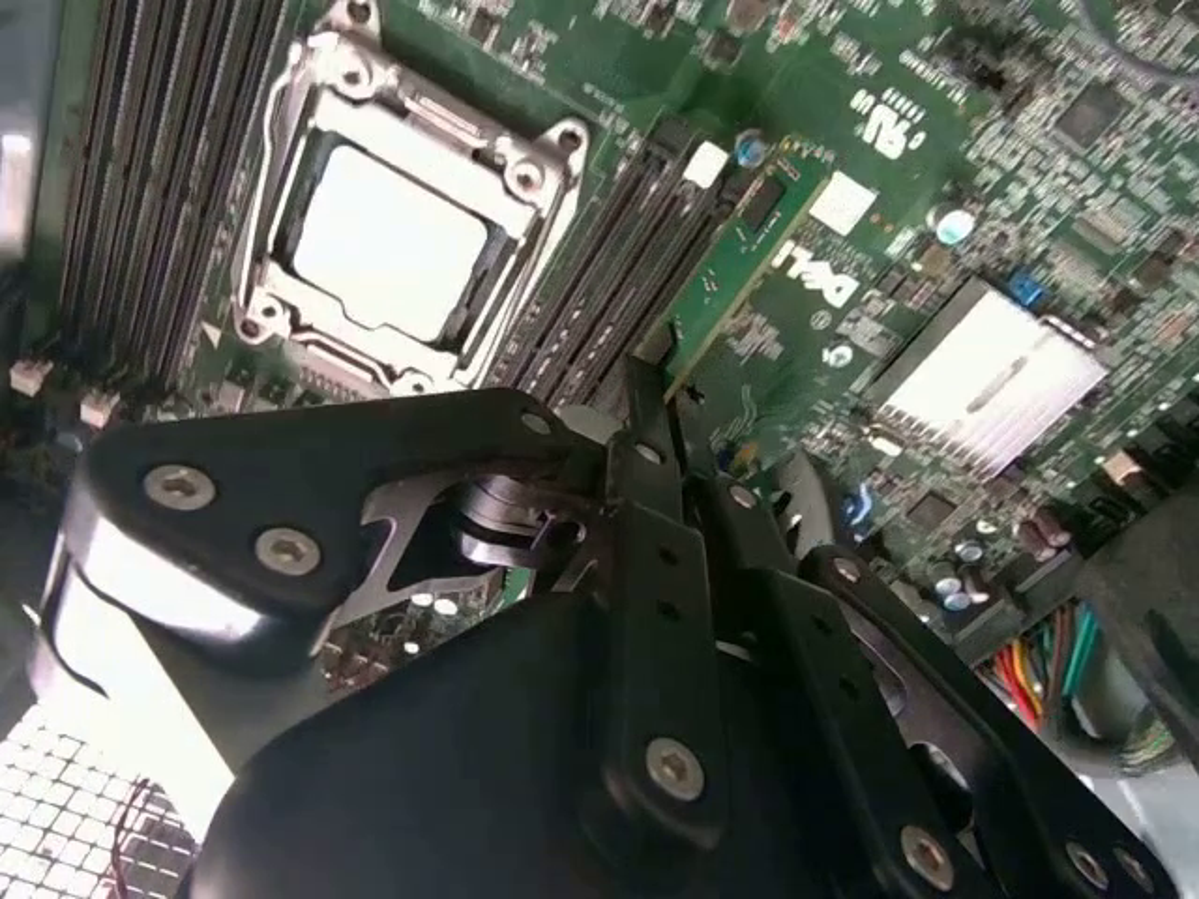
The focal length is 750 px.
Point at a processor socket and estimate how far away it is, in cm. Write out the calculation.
Position in the image: (405, 229)
Edges: (261, 169), (533, 284)
Size in the image = sqrt((533 - 261)^2 + (284 - 169)^2) = 295 px
Real size ≈ 7.5 cm
Depth = focal length * real size / size in the image = 750 * 7.5 / 295 = 19.1 cm
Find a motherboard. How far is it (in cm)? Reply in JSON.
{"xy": [892, 233], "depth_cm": 19.1}
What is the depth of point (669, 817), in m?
0.061
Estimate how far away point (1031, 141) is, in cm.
17.7
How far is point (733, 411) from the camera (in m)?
0.223
